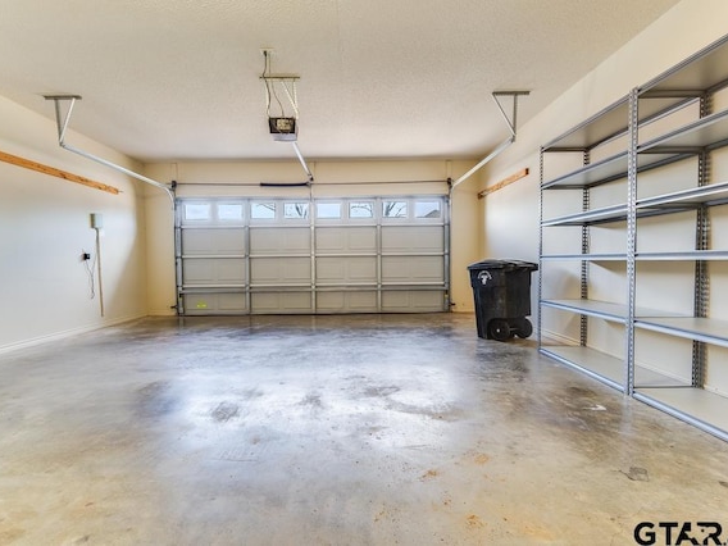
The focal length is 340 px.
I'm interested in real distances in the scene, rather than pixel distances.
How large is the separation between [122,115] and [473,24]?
420cm

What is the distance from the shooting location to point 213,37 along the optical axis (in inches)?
109

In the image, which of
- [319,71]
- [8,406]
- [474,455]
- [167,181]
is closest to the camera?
[474,455]

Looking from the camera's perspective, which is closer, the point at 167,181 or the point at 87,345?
the point at 87,345

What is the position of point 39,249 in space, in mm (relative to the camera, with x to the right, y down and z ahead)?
(-4101, -298, 4184)

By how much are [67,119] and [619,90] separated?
581 cm

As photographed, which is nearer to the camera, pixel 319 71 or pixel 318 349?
pixel 319 71

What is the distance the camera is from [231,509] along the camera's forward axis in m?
1.35

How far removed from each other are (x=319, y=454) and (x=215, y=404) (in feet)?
3.33

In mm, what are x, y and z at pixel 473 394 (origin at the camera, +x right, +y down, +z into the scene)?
(800, 890, 2560)

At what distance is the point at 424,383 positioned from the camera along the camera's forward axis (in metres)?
2.78

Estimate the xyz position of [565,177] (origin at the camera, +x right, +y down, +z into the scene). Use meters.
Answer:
(1.76, -0.84, 3.09)

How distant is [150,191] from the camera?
647 centimetres

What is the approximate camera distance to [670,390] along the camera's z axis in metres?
2.48

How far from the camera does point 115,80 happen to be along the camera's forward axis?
11.1 ft

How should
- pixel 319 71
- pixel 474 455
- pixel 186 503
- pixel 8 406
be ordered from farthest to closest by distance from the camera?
pixel 319 71 → pixel 8 406 → pixel 474 455 → pixel 186 503

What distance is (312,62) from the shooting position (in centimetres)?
317

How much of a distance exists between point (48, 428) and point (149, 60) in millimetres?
3067

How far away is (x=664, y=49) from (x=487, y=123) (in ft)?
7.34

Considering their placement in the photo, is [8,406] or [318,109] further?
[318,109]

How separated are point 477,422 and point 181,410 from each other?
6.28 ft

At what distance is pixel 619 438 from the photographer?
6.29 feet

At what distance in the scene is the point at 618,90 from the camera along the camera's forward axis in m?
3.16
